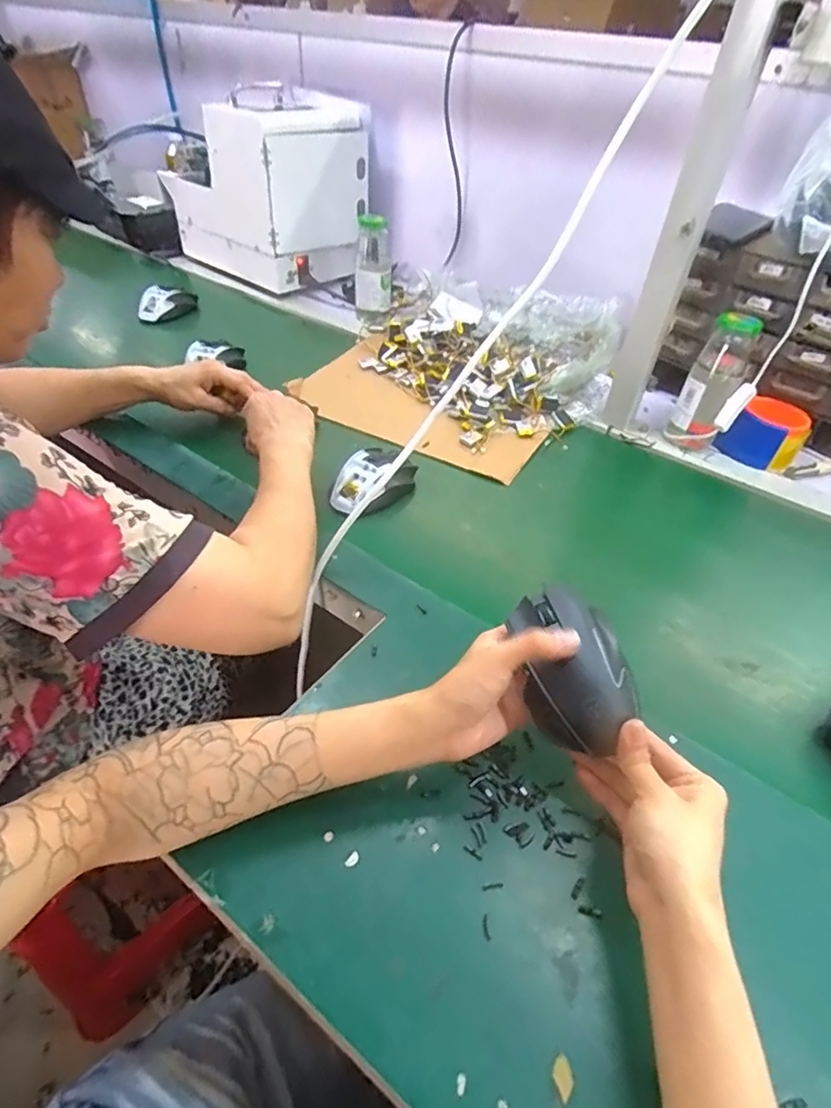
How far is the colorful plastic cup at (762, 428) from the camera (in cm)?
77.1
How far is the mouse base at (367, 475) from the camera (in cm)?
65.8
